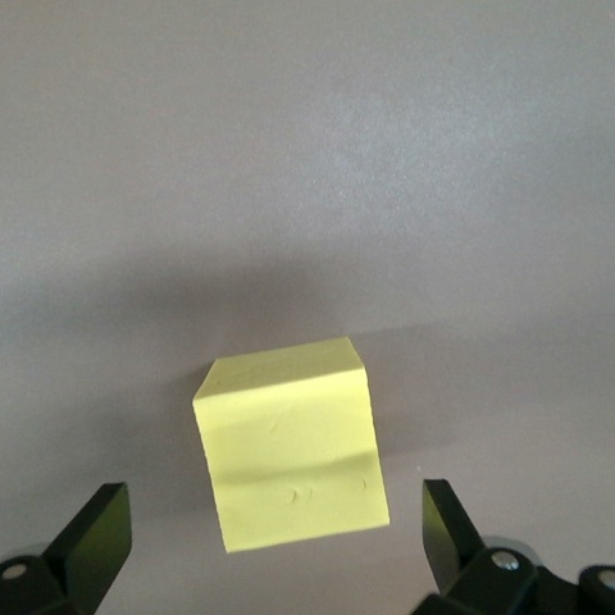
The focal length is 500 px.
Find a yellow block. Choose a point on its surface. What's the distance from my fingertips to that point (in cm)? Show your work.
Where the fingertips would meet: pixel (276, 490), depth ~ 16.4 cm
Yellow block: pixel (282, 415), depth ~ 17.5 cm
Ahead = object depth - fingertip depth = 17.5 - 16.4 = 1.1 cm
Right of the fingertips ~ 0.1 cm
Down from the fingertips ~ -2.2 cm
Distance = sqrt(ahead**2 + right**2 + down**2) = sqrt(1.1**2 + 0.1**2 + (-2.2)**2) = 2.5 cm
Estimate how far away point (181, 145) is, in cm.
21.4
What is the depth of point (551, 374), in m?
0.236
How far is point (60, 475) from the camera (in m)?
0.237
